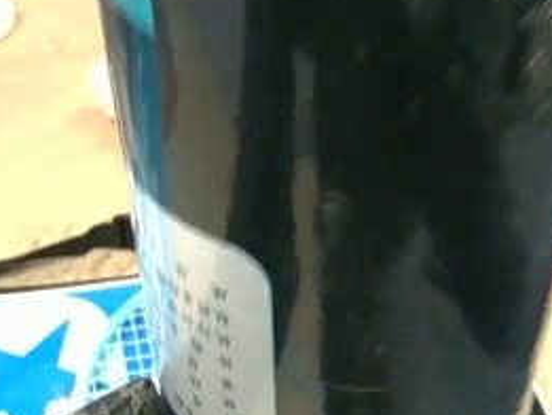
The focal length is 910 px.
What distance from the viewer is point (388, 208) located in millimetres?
104

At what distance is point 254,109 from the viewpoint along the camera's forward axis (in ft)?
0.326

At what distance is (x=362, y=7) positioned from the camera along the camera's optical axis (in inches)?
3.51

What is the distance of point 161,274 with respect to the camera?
128 mm

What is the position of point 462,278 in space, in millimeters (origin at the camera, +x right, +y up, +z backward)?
(23, -9, -112)

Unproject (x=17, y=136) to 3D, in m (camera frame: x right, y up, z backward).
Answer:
(-0.161, 0.045, -0.630)

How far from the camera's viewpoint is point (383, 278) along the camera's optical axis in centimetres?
11.1

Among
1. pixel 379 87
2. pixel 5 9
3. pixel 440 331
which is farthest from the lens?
pixel 5 9

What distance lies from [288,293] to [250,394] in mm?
22

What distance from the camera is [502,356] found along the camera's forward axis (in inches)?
4.98

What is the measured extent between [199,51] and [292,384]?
0.049 metres

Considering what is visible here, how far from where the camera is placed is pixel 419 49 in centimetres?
9.1

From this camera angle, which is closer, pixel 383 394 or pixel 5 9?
pixel 383 394

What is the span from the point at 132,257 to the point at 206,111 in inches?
17.96

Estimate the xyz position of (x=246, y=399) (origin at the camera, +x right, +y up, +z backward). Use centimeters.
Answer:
(-0.4, -2.7, -13.1)

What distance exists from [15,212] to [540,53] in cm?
51.5

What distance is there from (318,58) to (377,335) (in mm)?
40

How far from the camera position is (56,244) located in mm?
556

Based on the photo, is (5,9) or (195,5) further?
(5,9)

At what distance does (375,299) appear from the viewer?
0.371 feet

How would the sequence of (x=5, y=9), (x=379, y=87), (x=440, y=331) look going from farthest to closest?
(x=5, y=9), (x=440, y=331), (x=379, y=87)

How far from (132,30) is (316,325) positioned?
42 millimetres

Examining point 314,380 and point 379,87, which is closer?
point 379,87
